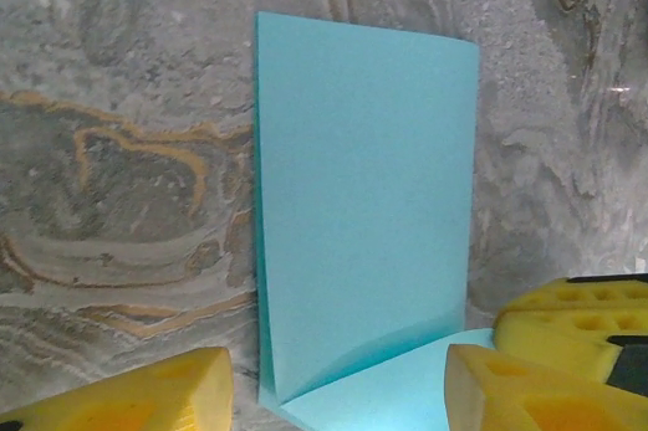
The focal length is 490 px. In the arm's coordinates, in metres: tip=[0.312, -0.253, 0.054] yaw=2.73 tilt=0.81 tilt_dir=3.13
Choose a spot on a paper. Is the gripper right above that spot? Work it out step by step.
Paper: at (366, 108)
Spot straight below the gripper: (226, 312)
Error right in the image ~ 0.048 m
Error up in the image ~ 0.049 m
Image right, in the arm's axes = (cos(yaw), sin(yaw)) = (cos(2.73), sin(2.73)) = (-0.916, 0.400)
Image up, in the arm's axes = (-sin(yaw), cos(yaw)) = (-0.400, -0.916)
Move = error right * image right + error up * image up = 0.048 * (-0.916, 0.400) + 0.049 * (-0.400, -0.916) = (-0.064, -0.026) m
New position = tip + move = (0.312, -0.253) + (-0.064, -0.026) = (0.248, -0.279) m
Distance to move = sqrt((-0.064)**2 + (-0.026)**2) = 0.069 m
Lined up (within 0.02 m)? 0.069 >= 0.02, so no
